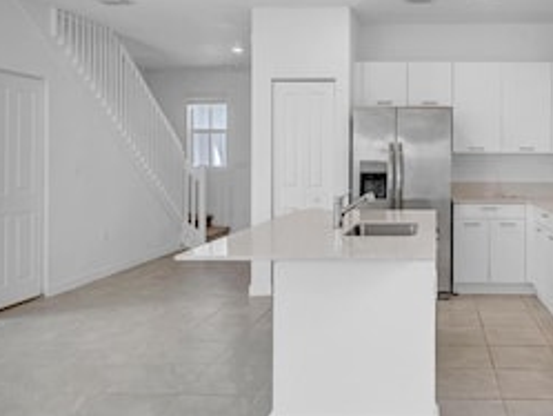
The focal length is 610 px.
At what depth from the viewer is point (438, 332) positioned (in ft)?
14.9

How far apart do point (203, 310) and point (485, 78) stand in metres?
3.40

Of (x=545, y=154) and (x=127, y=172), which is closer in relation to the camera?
(x=545, y=154)

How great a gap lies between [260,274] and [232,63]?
4.39m

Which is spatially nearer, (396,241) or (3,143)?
(396,241)

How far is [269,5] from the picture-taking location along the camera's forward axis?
5698 millimetres

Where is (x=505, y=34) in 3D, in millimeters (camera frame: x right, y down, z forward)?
(2388, -1816, 5965)

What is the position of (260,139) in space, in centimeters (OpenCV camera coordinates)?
(-10, -66, 589)

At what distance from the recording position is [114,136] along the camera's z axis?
7.53 meters

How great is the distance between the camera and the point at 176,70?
10.4 m

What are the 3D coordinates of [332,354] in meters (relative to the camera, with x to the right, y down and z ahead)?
(0.29, 0.71, 3.06)

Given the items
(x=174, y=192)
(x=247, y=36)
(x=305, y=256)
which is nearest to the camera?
(x=305, y=256)

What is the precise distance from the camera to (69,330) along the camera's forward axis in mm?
5324

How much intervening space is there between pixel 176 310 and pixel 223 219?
182 inches

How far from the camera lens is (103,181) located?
7374mm

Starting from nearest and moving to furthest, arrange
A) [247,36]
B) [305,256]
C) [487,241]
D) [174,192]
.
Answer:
[305,256] → [487,241] → [247,36] → [174,192]

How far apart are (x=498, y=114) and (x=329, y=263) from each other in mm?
3523

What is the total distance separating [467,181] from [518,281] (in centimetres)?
121

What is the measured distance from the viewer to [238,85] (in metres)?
10.1

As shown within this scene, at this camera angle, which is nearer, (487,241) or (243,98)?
(487,241)

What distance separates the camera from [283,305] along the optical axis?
10.2 feet

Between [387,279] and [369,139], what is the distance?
9.39 feet

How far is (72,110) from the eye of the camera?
265 inches
